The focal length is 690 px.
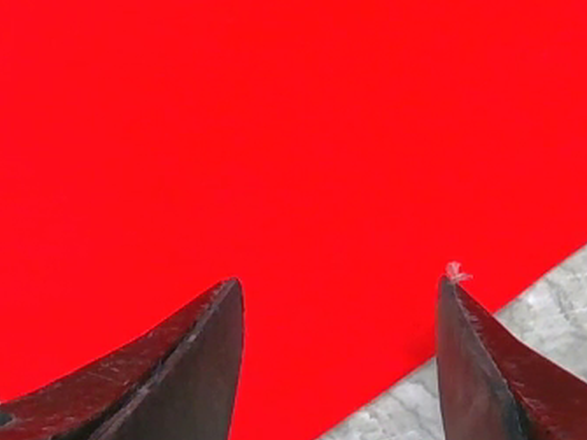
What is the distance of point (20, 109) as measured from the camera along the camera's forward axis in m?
0.241

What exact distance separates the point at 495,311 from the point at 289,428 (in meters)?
0.082

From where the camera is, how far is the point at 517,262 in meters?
0.233

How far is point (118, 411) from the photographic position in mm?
83

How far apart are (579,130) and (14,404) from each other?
200 mm

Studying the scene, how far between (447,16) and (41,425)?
7.64 inches

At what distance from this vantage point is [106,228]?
24.2 cm

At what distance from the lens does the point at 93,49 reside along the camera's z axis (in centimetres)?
23.8

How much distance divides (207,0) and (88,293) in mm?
108

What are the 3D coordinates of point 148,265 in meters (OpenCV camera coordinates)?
(-0.049, 0.016, 0.242)

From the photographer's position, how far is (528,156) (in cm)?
23.1

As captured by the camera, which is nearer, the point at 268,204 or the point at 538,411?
the point at 538,411

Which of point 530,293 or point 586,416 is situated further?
point 530,293

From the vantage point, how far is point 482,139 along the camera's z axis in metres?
0.232

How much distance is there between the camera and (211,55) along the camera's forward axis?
236 mm

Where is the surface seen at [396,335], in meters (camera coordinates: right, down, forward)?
(0.036, 0.040, 0.238)

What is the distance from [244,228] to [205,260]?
0.017m

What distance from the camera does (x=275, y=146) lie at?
236 millimetres

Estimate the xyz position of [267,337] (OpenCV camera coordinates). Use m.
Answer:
(-0.009, 0.041, 0.241)

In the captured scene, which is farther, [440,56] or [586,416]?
[440,56]
